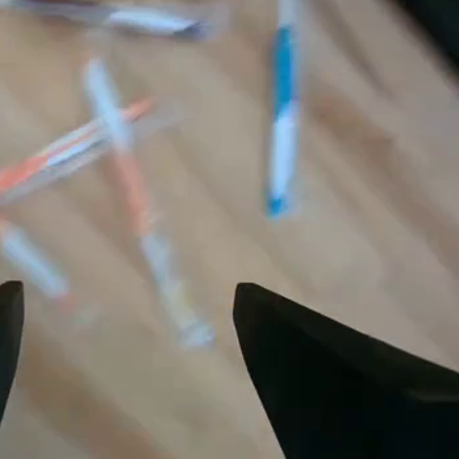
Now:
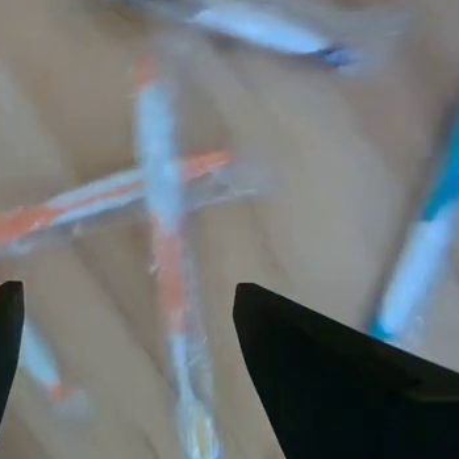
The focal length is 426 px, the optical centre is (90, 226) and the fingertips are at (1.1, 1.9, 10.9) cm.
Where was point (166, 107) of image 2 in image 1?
[104, 75]
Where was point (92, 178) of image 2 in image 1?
[65, 131]
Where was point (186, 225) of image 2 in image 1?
[136, 150]
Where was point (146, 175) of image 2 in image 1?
[102, 121]
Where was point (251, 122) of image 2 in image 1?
[160, 77]
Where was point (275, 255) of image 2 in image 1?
[198, 161]
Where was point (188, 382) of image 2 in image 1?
[166, 270]
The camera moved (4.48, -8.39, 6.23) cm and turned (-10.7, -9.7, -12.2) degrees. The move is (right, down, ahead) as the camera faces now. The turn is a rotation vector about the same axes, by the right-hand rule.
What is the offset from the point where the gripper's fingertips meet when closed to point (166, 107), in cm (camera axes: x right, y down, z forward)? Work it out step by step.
In image 1: (104, 75)
Lens distortion: small
Corrected for the turn = (104, 75) rotated by (10.7, 9.7, 12.2) degrees = (227, -12)
Parallax in y = -12 - 107 = -119 px
Pixels from centre = -12 - 226 = -238 px
Depth = (focal length * move down - pixels from centre * move ahead) / parallax = (426 * (-8.39) - (-238) * 6.23) / (-119) = (-3574.14 - (-1482.74)) / (-119) = -2091.4 / (-119) = 17.6 cm
Right of the camera = (x - centre x) * depth / focal length = (166 - 90) * 17.6 / 426 = 3.1 cm
Down from the camera = (y - centre y) * depth / focal length = (107 - 226) * 17.6 / 426 = -4.9 cm
From the fingertips = (right, down, depth) - fingertips = (3.1, -4.9, 17.6) - (1.1, 1.9, 10.9) = (2.0, -6.8, 6.7) cm
Between the fingers? no
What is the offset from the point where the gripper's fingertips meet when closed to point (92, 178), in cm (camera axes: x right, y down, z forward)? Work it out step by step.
In image 1: (65, 131)
Lens distortion: small
Corrected for the turn = (65, 131) rotated by (10.7, 9.7, 12.2) degrees = (169, 46)
Parallax in y = 46 - 178 = -132 px
Pixels from centre = 46 - 226 = -180 px
Depth = (focal length * move down - pixels from centre * move ahead) / parallax = (426 * (-8.39) - (-180) * 6.23) / (-132) = (-3574.14 - (-1121.4)) / (-132) = -2452.74 / (-132) = 18.6 cm
Right of the camera = (x - centre x) * depth / focal length = (92 - 90) * 18.6 / 426 = 0.1 cm
Down from the camera = (y - centre y) * depth / focal length = (178 - 226) * 18.6 / 426 = -2.1 cm
From the fingertips = (right, down, depth) - fingertips = (0.1, -2.1, 18.6) - (1.1, 1.9, 10.9) = (-1.0, -4.0, 7.7) cm
Between the fingers? no
